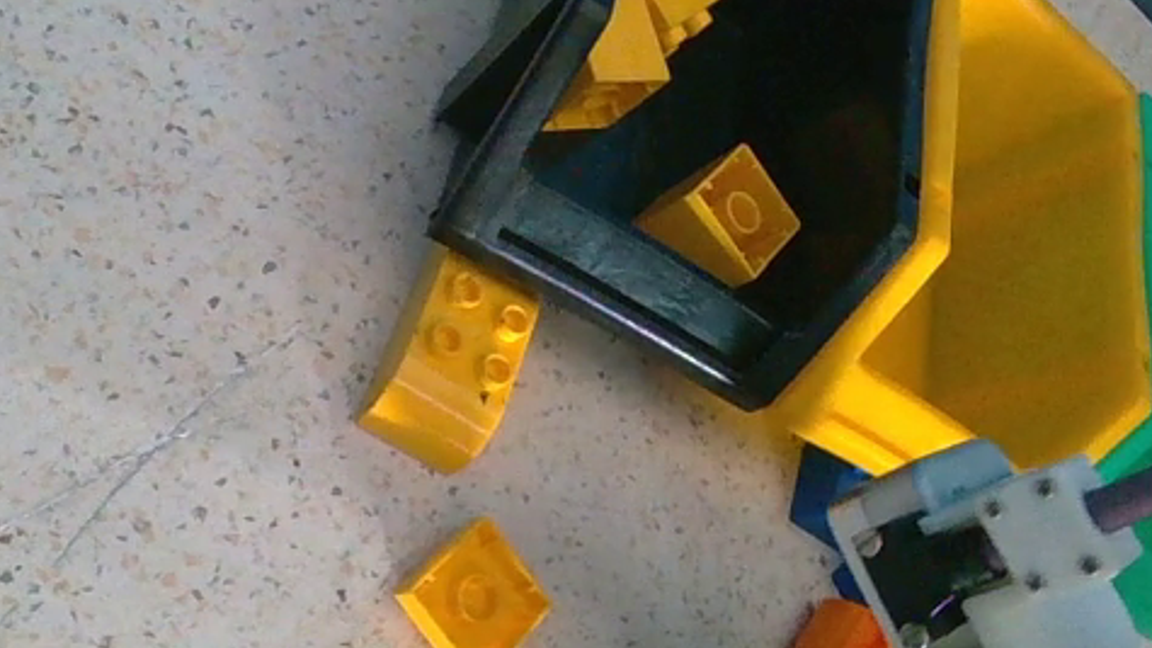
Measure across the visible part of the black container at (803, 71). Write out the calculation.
Physical span ≈ 13.8 cm
Edge pixels: (442, 115), (921, 149)
Apparent span = √((921 − 442)² + (149 − 115)²) = 480 px
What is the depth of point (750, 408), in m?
0.29
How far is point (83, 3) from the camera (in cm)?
23.7
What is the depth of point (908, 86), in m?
0.28
